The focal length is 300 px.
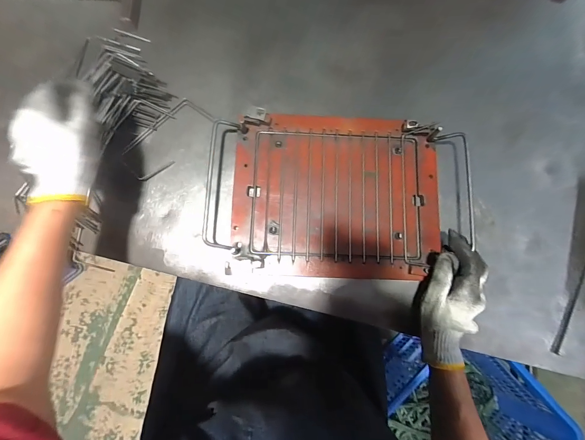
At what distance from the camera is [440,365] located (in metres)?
0.374

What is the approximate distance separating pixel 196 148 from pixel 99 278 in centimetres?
90.6

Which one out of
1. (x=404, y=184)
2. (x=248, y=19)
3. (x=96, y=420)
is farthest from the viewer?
(x=96, y=420)

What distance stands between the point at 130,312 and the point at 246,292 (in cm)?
85.6

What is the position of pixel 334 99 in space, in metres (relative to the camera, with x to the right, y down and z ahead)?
(0.066, -0.190, 0.476)

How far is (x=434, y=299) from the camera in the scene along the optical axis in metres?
0.377

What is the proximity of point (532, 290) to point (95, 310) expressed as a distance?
1250 millimetres

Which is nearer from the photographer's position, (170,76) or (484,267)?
(484,267)

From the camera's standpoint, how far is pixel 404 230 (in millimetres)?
437

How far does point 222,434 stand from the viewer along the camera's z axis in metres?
0.248

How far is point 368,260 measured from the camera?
43.1cm

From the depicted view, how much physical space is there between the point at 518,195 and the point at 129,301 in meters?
1.175

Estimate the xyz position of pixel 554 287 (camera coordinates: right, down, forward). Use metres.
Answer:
(0.380, 0.099, 0.439)

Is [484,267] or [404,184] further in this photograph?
[404,184]

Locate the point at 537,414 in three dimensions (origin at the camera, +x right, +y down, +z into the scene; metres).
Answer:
(0.676, 0.537, 0.832)

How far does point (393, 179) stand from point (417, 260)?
0.405ft

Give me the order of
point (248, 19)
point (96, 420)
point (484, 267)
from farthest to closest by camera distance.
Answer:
point (96, 420)
point (248, 19)
point (484, 267)

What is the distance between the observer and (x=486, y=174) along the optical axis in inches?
18.36

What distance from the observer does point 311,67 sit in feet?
1.597

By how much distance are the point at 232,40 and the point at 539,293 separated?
614 mm

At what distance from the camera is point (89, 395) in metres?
1.017

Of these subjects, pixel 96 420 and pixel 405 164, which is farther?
pixel 96 420

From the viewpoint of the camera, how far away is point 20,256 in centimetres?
28.7
